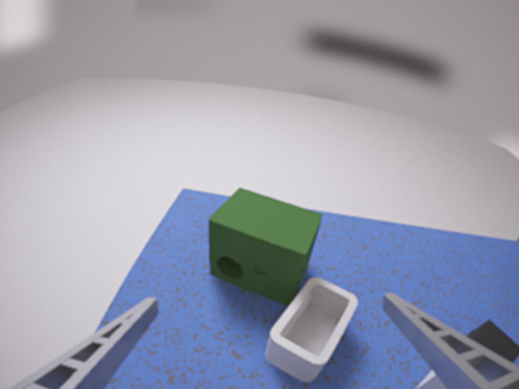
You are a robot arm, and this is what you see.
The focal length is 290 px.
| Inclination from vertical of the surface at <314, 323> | 90° |
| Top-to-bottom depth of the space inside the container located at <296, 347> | 4 centimetres |
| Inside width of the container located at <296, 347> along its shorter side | 4 centimetres |
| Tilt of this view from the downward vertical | 57° |
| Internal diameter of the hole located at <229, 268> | 4 centimetres |
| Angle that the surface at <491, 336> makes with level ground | 32° |
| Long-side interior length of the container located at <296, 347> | 8 centimetres |
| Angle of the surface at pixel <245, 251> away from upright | 0° |
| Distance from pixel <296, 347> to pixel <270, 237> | 11 centimetres |
